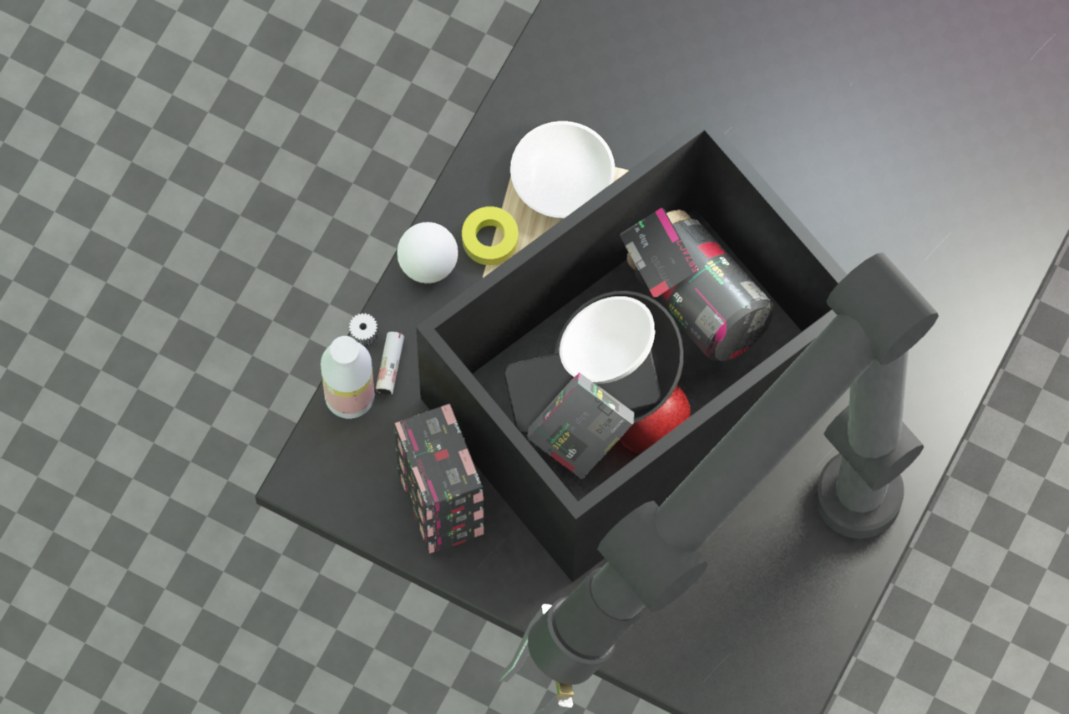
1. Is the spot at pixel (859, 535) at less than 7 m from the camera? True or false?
true
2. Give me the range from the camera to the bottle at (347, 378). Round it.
around 4.2 m
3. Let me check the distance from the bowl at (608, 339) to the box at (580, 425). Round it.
around 0.1 m
